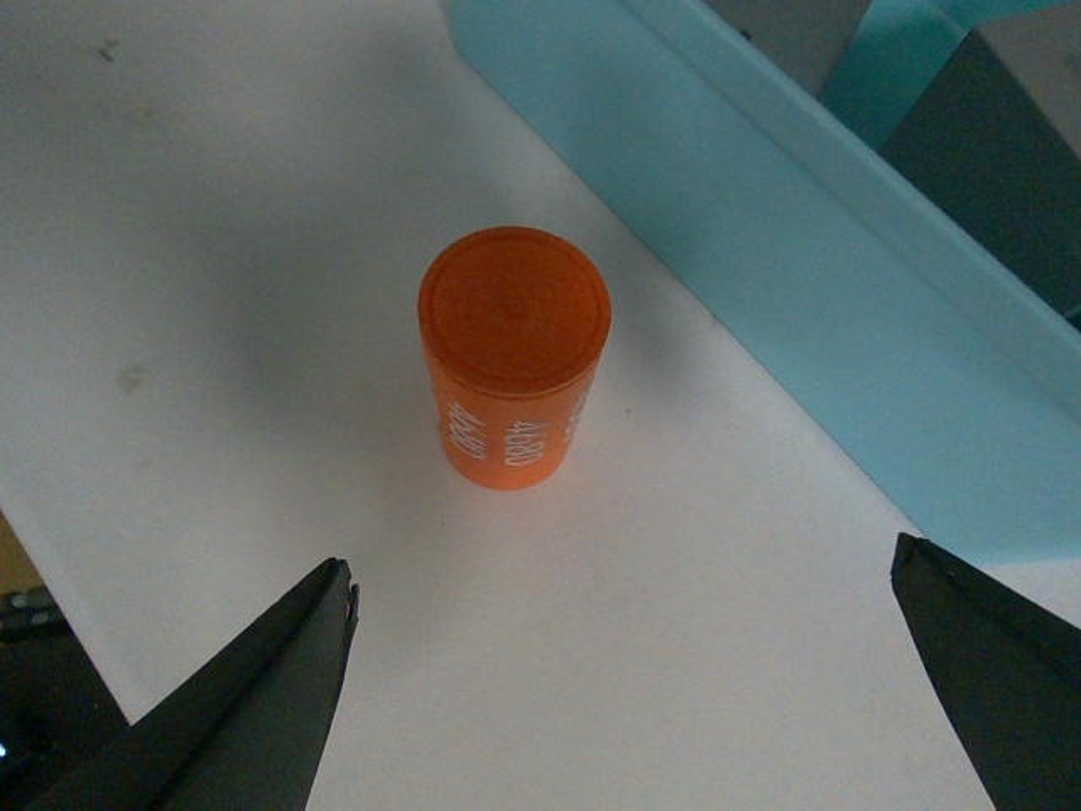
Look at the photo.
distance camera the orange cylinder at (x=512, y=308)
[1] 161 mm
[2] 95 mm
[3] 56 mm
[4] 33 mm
[1] 161 mm
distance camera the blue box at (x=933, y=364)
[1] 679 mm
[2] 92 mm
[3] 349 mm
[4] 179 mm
[4] 179 mm
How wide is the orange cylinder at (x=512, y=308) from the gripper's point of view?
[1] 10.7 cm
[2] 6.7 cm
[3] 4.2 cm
[3] 4.2 cm
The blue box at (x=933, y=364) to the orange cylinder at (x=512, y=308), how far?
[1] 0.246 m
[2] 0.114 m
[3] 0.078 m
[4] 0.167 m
[2] 0.114 m
